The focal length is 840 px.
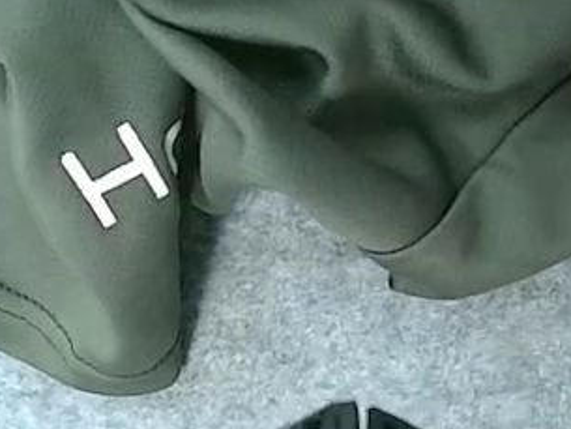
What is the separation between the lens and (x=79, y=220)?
0.647 feet

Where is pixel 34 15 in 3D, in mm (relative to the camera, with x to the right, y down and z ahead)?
(-50, -40, 185)

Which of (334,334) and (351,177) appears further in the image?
(334,334)

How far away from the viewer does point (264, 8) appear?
180 mm

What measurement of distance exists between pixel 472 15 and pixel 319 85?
0.039 metres

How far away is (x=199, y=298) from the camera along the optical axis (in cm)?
24.8

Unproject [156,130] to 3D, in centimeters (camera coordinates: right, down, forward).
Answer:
(-2.8, -1.8, 19.5)

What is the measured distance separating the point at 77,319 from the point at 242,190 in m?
0.075

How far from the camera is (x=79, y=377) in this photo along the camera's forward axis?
23.9 cm

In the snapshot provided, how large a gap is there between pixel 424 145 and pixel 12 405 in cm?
15.5

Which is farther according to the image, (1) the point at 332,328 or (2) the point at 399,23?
(1) the point at 332,328

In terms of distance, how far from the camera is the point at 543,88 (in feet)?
0.622

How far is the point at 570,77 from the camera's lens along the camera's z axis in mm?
187

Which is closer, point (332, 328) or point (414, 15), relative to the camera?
point (414, 15)

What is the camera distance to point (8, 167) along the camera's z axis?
0.730ft

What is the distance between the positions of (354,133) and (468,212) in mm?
31

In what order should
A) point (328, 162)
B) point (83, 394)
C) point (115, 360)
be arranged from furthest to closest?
point (83, 394) > point (115, 360) > point (328, 162)

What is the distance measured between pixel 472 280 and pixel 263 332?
0.078m

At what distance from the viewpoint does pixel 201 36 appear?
181 millimetres

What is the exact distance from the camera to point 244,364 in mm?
248

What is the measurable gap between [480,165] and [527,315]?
53 millimetres

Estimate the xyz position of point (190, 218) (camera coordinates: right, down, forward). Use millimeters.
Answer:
(-26, 1, 244)

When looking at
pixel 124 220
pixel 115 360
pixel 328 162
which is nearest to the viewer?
pixel 328 162
